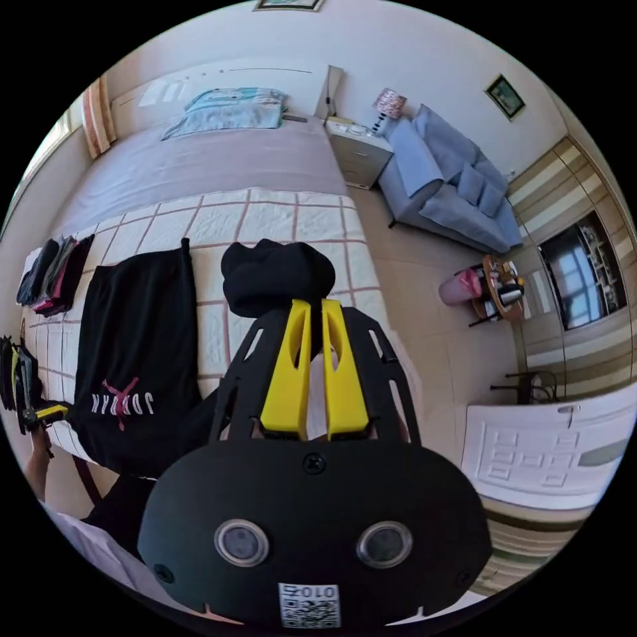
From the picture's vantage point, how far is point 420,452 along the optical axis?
1.78 inches

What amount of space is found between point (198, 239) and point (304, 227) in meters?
0.338

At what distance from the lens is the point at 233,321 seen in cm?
43.5

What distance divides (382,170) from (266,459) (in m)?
2.055

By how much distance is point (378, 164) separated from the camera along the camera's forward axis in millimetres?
1261

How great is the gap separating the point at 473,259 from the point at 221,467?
2875mm

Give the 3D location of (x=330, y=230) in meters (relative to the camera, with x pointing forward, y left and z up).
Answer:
(0.579, -0.044, 0.315)

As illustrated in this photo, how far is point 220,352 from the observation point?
41.0 centimetres

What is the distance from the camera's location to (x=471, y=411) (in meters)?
1.232

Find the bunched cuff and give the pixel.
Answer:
[279,275]

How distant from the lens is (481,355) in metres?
1.466

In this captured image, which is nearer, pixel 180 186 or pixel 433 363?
pixel 180 186

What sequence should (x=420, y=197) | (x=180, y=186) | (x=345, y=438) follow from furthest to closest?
(x=420, y=197)
(x=180, y=186)
(x=345, y=438)

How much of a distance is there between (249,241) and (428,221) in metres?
1.544

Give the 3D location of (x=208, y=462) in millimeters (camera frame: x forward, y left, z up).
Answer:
(42, 33, -42)

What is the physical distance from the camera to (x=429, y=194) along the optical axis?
40.12 inches

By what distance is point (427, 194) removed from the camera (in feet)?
3.350

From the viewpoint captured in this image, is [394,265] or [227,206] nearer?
[227,206]
